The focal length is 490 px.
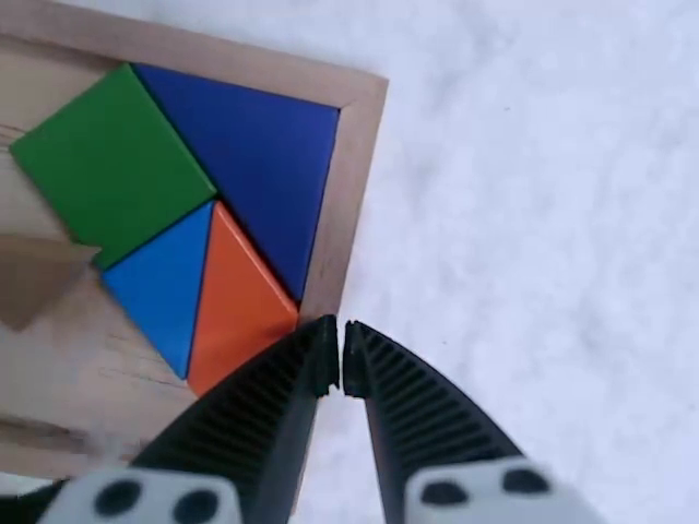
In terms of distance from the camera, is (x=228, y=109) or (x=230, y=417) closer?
(x=230, y=417)

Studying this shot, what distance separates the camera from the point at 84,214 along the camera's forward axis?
0.383 feet

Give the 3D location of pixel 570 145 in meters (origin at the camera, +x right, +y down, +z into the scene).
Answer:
(0.052, -0.029, 0.123)

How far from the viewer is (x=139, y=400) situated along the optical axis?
133mm

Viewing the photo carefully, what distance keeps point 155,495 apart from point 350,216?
7.1 centimetres

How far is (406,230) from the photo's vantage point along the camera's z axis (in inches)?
5.00

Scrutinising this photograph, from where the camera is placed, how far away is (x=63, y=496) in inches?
2.82

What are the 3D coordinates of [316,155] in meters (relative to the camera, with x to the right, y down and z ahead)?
(-0.010, -0.025, 0.115)

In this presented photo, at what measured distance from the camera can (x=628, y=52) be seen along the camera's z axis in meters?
0.119

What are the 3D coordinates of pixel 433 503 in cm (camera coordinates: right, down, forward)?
(1.1, 3.5, 7.1)

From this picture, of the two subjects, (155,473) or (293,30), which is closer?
(155,473)

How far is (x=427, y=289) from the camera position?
13.0cm

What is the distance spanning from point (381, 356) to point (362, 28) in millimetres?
77

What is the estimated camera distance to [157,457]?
0.267ft

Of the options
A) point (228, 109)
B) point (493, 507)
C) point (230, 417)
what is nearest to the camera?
point (493, 507)

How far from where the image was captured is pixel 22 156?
0.114 metres

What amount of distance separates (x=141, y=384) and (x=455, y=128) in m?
0.106

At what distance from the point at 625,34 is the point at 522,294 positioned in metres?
0.067

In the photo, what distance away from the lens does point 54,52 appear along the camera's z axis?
113mm

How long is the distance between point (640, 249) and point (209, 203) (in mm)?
109

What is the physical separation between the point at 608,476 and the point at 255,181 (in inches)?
5.01

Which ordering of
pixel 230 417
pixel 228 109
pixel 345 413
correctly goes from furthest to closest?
pixel 345 413 > pixel 228 109 > pixel 230 417

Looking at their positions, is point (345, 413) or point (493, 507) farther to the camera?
point (345, 413)
